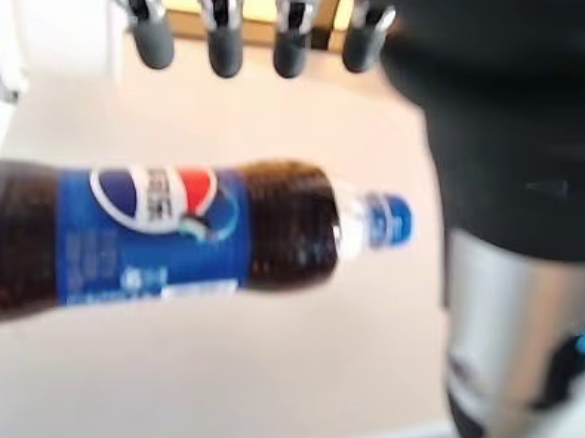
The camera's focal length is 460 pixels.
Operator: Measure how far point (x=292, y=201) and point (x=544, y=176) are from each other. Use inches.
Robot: Approx. 4.7 in.
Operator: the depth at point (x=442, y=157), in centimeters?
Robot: Approx. 7.6 cm.
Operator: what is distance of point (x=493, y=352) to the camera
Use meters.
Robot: Approx. 0.101 m.
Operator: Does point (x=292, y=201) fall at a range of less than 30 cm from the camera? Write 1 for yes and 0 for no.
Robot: 1
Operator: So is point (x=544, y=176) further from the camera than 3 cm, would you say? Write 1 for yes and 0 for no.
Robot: 1
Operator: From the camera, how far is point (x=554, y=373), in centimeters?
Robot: Approx. 9.7 cm.
